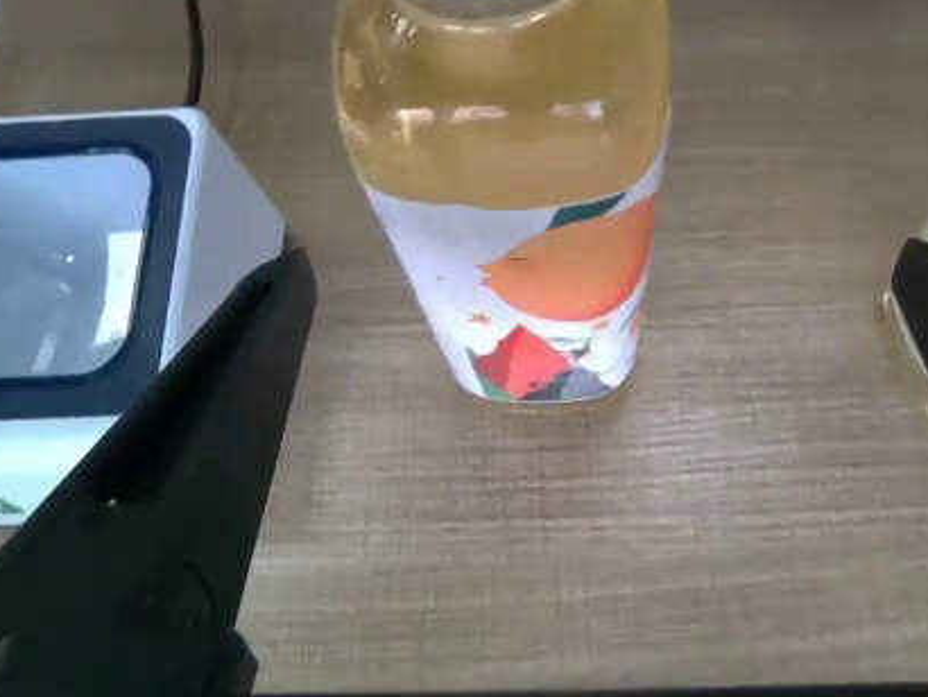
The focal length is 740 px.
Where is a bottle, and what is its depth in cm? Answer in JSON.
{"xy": [503, 105], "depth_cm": 12.3}
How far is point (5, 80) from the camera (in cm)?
31.8
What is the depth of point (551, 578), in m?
0.222
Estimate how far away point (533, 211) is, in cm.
13.7
